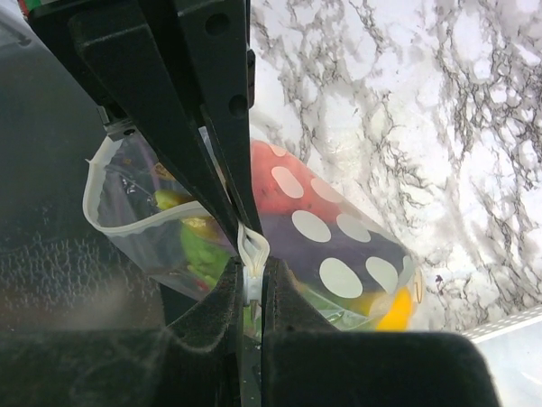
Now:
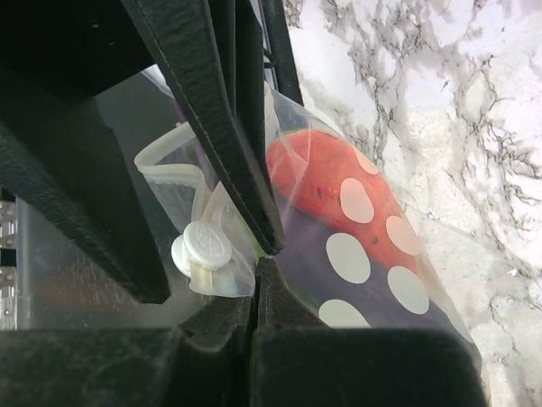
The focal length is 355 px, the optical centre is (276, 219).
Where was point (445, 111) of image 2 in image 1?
[355, 132]
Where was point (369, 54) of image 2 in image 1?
[295, 80]
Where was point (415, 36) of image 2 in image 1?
[332, 70]
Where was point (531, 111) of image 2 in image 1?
[417, 136]
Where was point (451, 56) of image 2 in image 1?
[360, 89]
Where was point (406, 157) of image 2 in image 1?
[325, 168]
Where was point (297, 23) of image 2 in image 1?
hidden
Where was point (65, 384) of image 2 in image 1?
on the gripper
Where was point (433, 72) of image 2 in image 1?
[346, 100]
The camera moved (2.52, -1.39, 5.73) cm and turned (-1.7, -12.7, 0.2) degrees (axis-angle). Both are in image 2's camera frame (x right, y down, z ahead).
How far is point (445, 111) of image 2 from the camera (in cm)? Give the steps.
Match in image 1: (355, 132)
Lens distortion: small
Corrected for the turn = (355, 132) rotated by (1.7, 12.7, -0.2) degrees = (444, 113)
Parallax in y = 113 - 111 = 2 px, too small to triangulate
Depth ≈ 40.0 cm
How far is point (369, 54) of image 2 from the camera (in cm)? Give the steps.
Match in image 1: (295, 80)
Lens distortion: small
Corrected for the turn = (295, 80) rotated by (1.7, 12.7, -0.2) degrees = (376, 62)
Parallax in y = 62 - 54 = 8 px, too small to triangulate
Depth ≈ 44.2 cm
